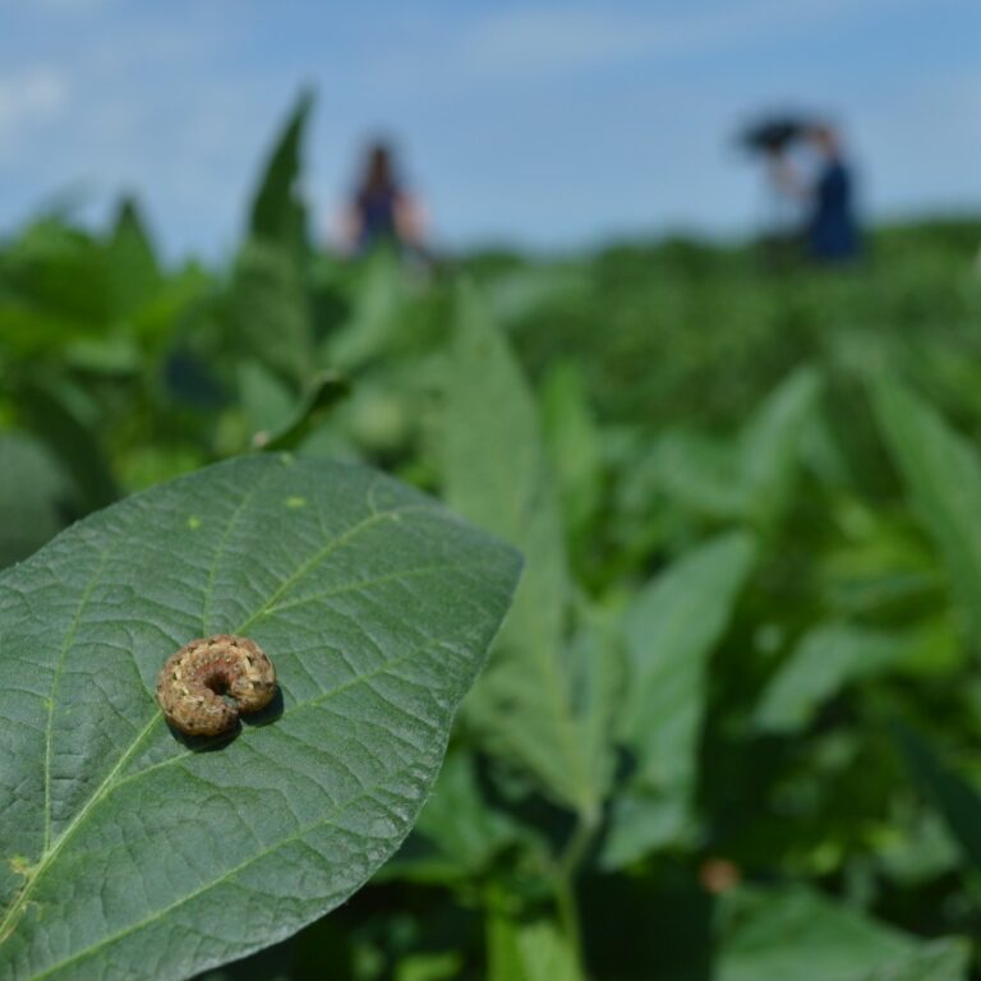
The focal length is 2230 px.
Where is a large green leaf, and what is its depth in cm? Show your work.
Location: (535, 526)
Endpoints: (470, 296), (562, 802)
Apparent size = sqrt((562 - 470)**2 + (802 - 296)**2) = 514 px
True size ~ 11.8 cm
Distance = focal length * true size / apparent size = 2230 * 11.8 / 514 = 51.2 cm
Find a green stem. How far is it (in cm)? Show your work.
Location: (570, 883)
Endpoints: (580, 975), (581, 811)
Apparent size = sqrt((581 - 580)**2 + (975 - 811)**2) = 164 px
True size ~ 3.7 cm
Distance = focal length * true size / apparent size = 2230 * 3.7 / 164 = 50.3 cm
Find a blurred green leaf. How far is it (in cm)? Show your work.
Location: (669, 691)
Endpoints: (626, 862), (705, 546)
Apparent size = sqrt((705 - 626)**2 + (862 - 546)**2) = 326 px
True size ~ 8.5 cm
Distance = focal length * true size / apparent size = 2230 * 8.5 / 326 = 58.1 cm
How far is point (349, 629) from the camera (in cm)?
40.2
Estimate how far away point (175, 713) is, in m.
0.385
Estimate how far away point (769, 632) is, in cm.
68.7
